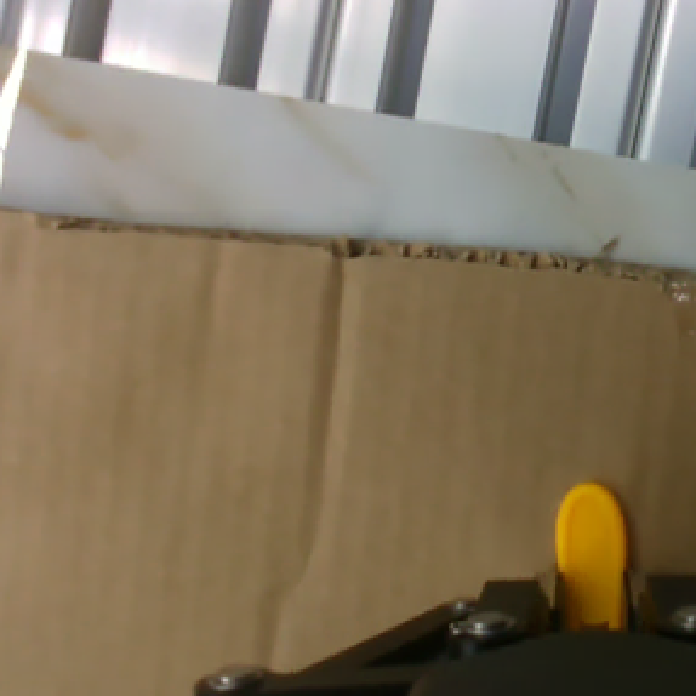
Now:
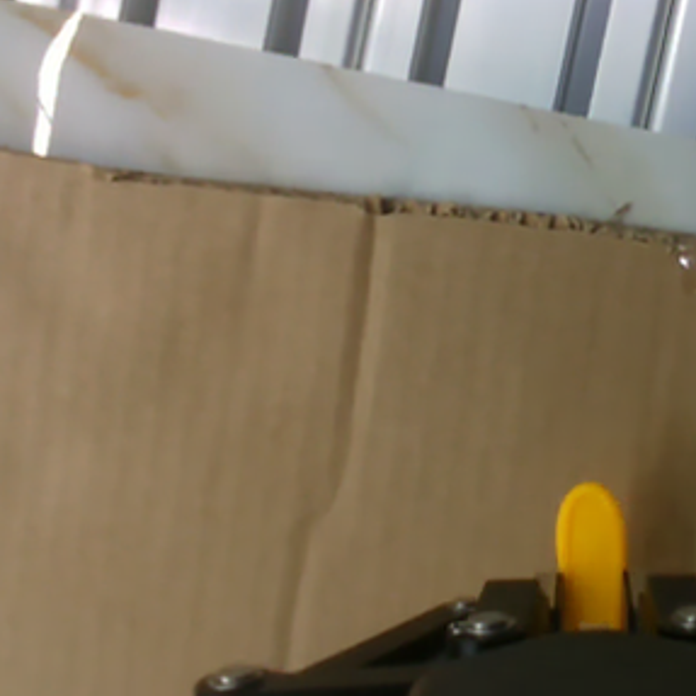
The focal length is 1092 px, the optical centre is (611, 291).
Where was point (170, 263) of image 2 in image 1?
[123, 315]
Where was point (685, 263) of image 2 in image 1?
[679, 300]
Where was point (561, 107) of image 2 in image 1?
[542, 130]
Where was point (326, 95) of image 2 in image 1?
[288, 131]
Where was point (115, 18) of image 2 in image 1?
[60, 50]
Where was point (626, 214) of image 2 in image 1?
[614, 250]
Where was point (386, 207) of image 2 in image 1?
[355, 249]
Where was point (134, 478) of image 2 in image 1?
[91, 549]
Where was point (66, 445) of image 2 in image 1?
[17, 514]
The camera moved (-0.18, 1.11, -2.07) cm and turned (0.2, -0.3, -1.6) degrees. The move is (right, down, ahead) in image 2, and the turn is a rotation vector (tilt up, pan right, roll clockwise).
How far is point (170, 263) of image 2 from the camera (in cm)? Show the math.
In image 1: (123, 315)
Lens distortion: small
Without the rotation = (123, 315) rotated by (-0.2, 0.3, 1.6) degrees = (129, 305)
Shift in y = 305 - 263 = 42 px
Pixels from centre = 305 - 291 = 14 px
Depth = (focal length * move down - pixels from centre * move ahead) / shift = (1092 * 1.11 - 14 * (-2.07)) / 42 = (1212.12 - (-28.98)) / 42 = 1241.1 / 42 = 29.5 cm
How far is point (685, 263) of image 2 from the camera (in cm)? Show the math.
In image 1: (679, 300)
Lens distortion: small
Without the rotation = (679, 300) rotated by (-0.2, 0.3, 1.6) degrees = (684, 306)
Shift in y = 306 - 263 = 43 px
Pixels from centre = 306 - 291 = 15 px
Depth = (focal length * move down - pixels from centre * move ahead) / shift = (1092 * 1.11 - 15 * (-2.07)) / 43 = (1212.12 - (-31.05)) / 43 = 1243.17 / 43 = 28.9 cm
